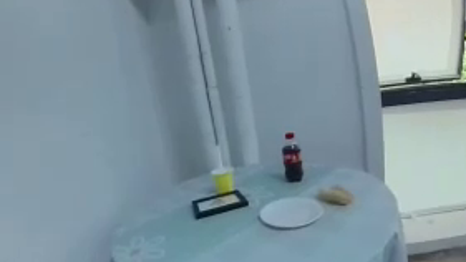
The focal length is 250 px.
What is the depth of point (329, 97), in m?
1.145
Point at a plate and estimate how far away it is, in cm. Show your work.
Pixel: (289, 213)
Opposite edges: (259, 213), (322, 213)
Apparent size = 322 - 259 = 63 px
Actual size: about 15.1 cm
Distance from the camera = focal length * actual size / apparent size = 250 * 15.1 / 63 = 59.9 cm
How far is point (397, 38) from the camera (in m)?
1.341
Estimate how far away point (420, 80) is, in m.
1.394
